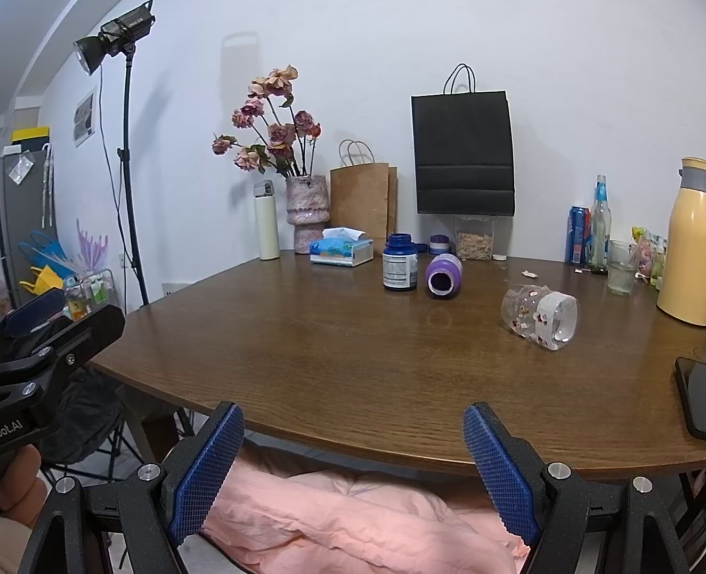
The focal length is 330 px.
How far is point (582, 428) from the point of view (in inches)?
8.24

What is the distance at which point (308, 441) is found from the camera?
0.245 meters

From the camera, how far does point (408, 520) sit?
7.93 inches

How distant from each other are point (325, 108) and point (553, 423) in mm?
1027

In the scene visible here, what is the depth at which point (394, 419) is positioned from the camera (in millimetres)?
258

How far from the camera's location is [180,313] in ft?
1.794

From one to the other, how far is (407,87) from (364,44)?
0.216m

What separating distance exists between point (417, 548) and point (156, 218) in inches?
63.90

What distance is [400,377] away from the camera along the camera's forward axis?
320 mm

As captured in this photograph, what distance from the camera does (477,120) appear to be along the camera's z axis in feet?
2.262

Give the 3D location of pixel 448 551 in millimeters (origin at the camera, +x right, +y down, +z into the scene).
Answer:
(69, 186, 169)

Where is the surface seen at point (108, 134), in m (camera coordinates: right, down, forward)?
(-1.394, -0.914, 1.344)

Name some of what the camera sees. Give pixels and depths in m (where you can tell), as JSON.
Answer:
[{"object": "blue pill bottle", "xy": [400, 261], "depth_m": 0.567}, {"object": "yellow thermos jug", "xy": [688, 250]}, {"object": "purple cup", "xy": [443, 275], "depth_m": 0.535}, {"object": "brown table", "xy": [358, 357], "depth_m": 0.366}, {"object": "clear glass cup", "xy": [540, 316]}, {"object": "tissue box", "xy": [341, 253], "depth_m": 0.789}]

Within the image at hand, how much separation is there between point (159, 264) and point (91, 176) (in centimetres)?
91.3

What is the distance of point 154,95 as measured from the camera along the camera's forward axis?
45.80 inches

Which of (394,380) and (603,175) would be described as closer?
(394,380)

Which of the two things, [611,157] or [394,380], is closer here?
[394,380]

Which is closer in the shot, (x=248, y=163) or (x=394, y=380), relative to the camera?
(x=394, y=380)
